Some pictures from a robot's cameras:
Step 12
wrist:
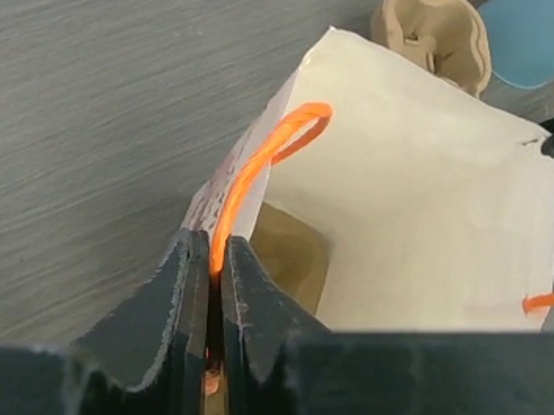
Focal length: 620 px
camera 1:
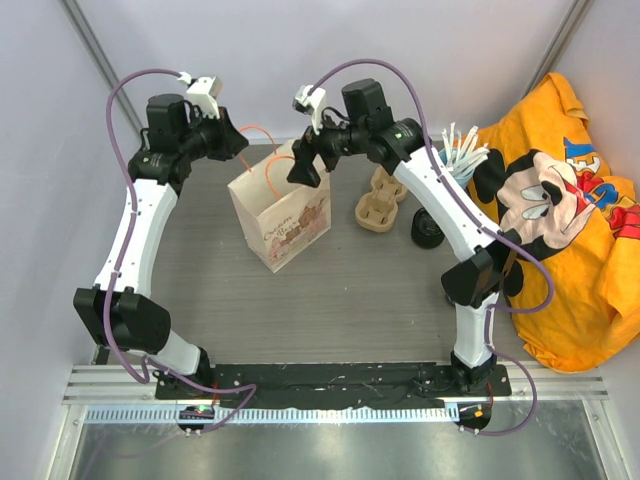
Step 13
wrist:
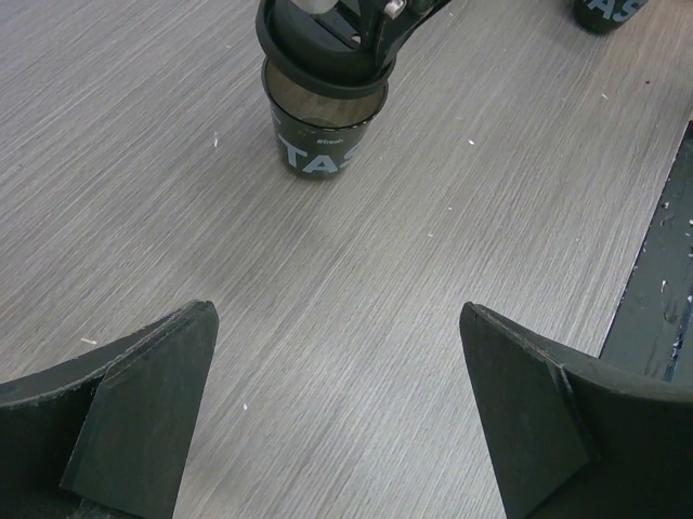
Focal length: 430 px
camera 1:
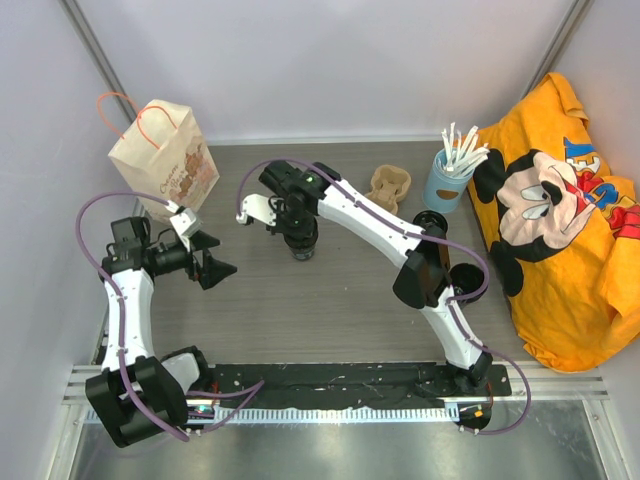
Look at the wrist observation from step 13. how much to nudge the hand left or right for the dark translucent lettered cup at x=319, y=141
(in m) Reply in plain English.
Around 0.014 m left.

